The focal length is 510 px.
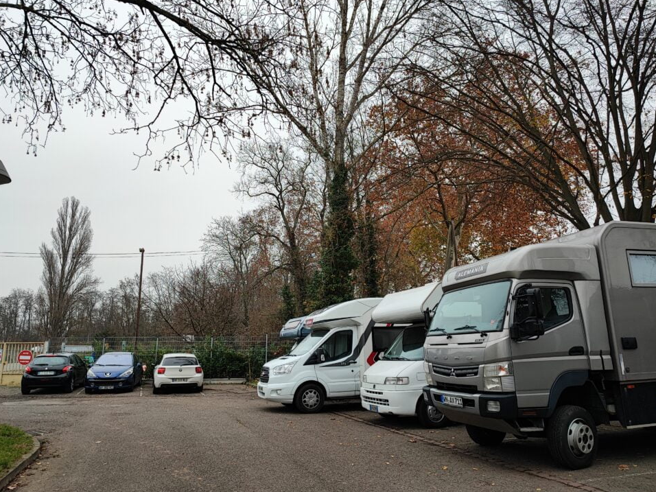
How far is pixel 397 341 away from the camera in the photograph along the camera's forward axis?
11.7m

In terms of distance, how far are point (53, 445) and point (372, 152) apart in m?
11.8

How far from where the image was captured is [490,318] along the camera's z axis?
24.3ft

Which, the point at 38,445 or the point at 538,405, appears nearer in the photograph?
the point at 538,405

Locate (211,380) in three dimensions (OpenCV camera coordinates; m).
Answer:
(-5.16, 5.97, 22.79)

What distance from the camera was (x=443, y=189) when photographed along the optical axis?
76.4 feet

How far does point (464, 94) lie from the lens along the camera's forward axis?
11.3 m

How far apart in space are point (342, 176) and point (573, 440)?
16621mm

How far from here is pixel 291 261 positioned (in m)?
34.2

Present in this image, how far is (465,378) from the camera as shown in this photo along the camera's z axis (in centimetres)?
741

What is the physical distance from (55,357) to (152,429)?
11157 mm

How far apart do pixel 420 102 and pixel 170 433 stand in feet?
30.2

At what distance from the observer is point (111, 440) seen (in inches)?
359

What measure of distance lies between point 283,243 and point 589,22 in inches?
1050

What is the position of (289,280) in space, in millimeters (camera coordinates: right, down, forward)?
(-2918, 2685, 39454)

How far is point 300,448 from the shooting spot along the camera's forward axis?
8.40m

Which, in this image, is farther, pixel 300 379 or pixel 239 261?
pixel 239 261

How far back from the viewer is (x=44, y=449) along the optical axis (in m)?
8.43

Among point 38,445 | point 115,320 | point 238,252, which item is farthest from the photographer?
point 115,320

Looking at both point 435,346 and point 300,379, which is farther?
point 300,379

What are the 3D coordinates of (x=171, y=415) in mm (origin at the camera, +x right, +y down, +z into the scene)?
(-3781, 4106, 12444)

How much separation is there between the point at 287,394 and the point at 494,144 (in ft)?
27.4

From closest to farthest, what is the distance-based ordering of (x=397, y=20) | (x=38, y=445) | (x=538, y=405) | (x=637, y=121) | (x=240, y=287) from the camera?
(x=538, y=405) → (x=38, y=445) → (x=637, y=121) → (x=397, y=20) → (x=240, y=287)
